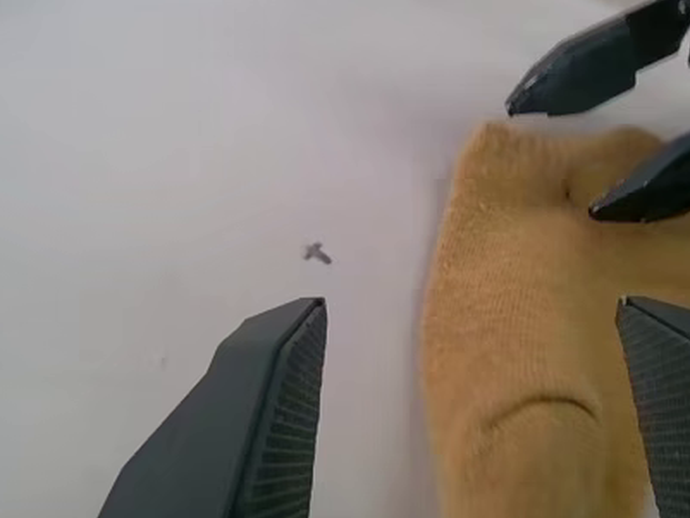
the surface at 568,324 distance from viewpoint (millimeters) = 173
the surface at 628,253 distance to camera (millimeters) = 200
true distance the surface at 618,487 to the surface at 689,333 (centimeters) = 7
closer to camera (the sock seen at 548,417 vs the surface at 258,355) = surface at 258,355
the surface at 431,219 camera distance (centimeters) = 20
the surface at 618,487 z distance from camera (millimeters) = 140
